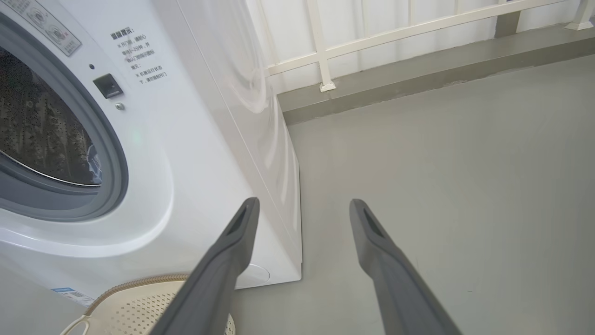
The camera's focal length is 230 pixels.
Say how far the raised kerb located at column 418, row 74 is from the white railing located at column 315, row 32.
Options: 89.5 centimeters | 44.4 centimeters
44.4 centimeters
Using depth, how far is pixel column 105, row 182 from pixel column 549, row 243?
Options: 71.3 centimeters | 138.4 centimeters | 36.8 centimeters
71.3 centimeters
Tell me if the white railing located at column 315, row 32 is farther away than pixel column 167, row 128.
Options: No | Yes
Yes
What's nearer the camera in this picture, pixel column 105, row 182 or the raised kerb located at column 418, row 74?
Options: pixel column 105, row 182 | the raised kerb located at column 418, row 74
pixel column 105, row 182
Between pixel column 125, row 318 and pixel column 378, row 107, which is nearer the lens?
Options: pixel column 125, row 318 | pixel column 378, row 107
pixel column 125, row 318
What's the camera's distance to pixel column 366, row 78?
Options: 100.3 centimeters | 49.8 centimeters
100.3 centimeters
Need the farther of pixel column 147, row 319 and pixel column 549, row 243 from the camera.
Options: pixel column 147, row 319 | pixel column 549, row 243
pixel column 147, row 319
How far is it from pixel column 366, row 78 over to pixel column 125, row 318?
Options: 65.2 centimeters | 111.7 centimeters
111.7 centimeters
